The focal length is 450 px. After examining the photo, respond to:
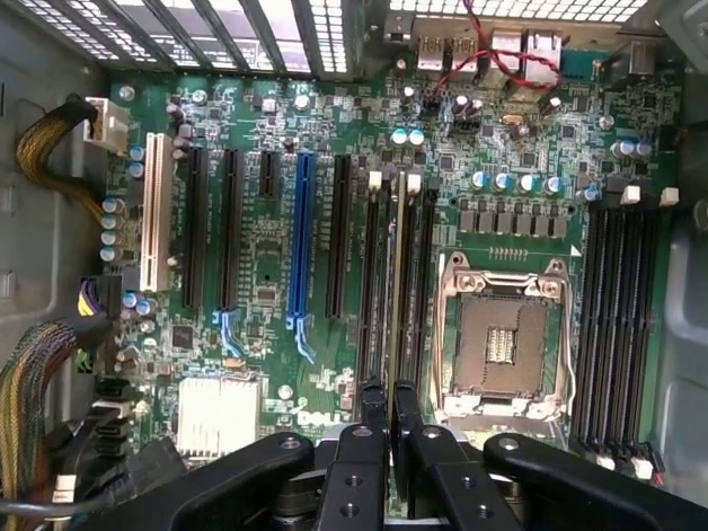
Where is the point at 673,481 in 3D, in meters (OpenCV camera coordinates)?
(0.172, 0.116, 0.235)

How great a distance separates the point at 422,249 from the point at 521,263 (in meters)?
0.06

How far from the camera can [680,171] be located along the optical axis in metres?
0.24

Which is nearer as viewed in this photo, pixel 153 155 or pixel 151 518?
pixel 151 518

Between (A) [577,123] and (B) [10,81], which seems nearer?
(B) [10,81]

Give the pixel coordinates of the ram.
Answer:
(395, 279)

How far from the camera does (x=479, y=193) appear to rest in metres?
0.25

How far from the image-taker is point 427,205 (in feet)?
0.81

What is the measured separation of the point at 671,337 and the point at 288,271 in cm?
21.7

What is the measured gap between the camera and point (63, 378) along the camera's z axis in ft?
0.79

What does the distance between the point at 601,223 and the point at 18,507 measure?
306 millimetres

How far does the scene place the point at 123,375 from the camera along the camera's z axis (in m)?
0.26

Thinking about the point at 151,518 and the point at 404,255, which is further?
the point at 404,255

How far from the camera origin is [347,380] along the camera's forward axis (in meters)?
0.25

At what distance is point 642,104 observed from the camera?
24.9 cm

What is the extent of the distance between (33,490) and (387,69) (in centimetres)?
26.4

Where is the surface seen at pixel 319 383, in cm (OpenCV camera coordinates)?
(-2.0, 6.8, 25.4)

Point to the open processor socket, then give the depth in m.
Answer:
[504,335], 0.250 m

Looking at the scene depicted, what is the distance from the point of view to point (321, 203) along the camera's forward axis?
0.25 meters
